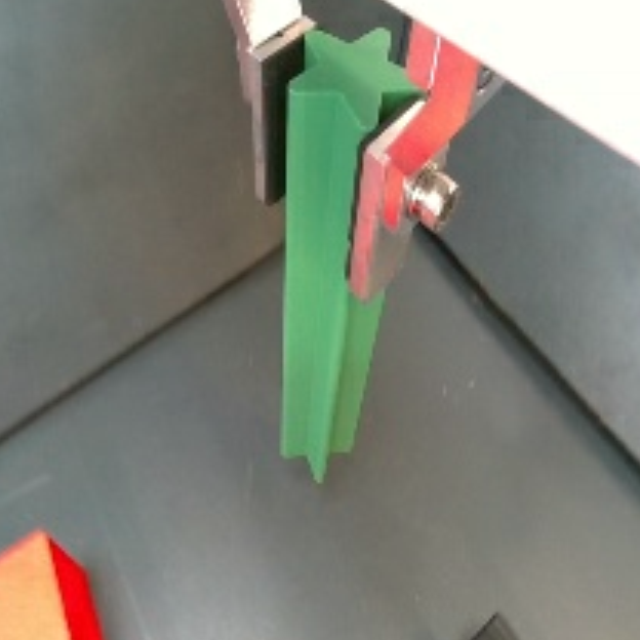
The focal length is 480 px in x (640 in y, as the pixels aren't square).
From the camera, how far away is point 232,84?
29.9cm

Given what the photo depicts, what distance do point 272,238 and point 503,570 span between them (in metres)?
0.201

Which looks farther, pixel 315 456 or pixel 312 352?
pixel 315 456

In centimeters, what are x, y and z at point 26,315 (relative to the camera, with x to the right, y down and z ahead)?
(-16.3, -0.2, 25.8)

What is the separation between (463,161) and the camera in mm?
328

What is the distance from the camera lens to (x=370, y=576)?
247 mm

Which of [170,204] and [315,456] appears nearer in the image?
[315,456]

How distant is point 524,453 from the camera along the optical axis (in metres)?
0.281

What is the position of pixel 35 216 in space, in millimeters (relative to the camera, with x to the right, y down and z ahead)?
(-156, -42, 255)

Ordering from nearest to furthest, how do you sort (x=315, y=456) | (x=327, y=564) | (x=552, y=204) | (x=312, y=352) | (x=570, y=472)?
(x=312, y=352)
(x=315, y=456)
(x=327, y=564)
(x=570, y=472)
(x=552, y=204)

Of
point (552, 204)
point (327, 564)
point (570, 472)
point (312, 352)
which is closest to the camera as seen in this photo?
point (312, 352)

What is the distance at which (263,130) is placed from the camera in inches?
5.57

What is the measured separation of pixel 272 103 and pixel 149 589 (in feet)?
0.630

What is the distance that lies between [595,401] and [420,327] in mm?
104

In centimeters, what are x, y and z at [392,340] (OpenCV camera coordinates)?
(4.6, 1.0, 31.0)

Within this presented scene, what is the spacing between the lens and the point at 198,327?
30.6cm

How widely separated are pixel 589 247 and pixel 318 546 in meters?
0.202

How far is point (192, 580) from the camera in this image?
240 mm

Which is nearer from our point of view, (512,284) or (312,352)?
(312,352)

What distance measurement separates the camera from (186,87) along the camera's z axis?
0.285 metres

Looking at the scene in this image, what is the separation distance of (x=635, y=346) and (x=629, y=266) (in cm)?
3.4

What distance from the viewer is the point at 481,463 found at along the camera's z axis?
0.277m

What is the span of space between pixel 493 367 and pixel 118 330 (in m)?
0.230
